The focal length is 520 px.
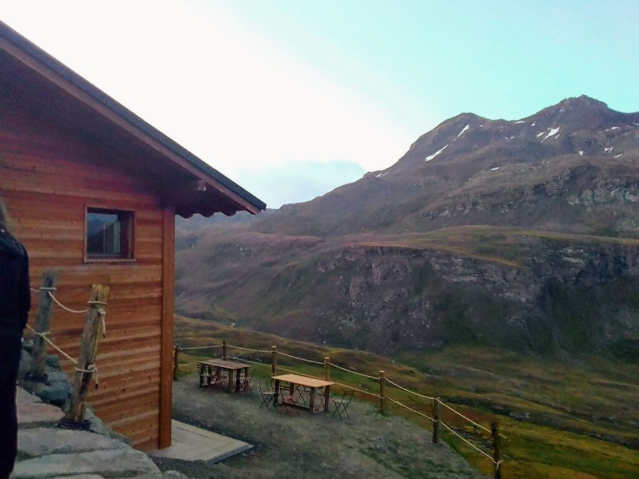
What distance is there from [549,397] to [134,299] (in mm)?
26893

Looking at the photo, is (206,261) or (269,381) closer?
(269,381)

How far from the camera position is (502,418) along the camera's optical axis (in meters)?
24.0

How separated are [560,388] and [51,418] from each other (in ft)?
106

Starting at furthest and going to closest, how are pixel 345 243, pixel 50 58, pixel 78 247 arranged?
1. pixel 345 243
2. pixel 78 247
3. pixel 50 58

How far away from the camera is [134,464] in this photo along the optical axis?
16.0 feet

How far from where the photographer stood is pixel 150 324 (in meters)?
9.80

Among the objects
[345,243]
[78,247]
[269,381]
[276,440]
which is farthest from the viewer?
[345,243]

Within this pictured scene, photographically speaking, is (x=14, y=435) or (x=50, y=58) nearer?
(x=14, y=435)

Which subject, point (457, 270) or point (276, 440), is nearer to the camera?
point (276, 440)

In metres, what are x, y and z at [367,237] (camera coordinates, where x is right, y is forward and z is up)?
(6.47, 70.94, 0.30)

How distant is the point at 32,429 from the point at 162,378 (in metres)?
4.84

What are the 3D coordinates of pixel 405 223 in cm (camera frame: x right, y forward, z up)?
(1211, 7338, 223)

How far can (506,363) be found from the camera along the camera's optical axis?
36875 mm

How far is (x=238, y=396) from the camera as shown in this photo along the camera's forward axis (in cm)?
1739

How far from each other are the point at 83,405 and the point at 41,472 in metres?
1.44

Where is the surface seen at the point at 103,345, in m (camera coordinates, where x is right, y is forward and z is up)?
(-3.67, 8.89, -1.80)

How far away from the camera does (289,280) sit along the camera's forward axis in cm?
5478

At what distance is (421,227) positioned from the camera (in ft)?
231

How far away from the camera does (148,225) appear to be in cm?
970

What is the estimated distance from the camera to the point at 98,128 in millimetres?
8375

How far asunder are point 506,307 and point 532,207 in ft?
84.7

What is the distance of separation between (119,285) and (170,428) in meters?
3.15
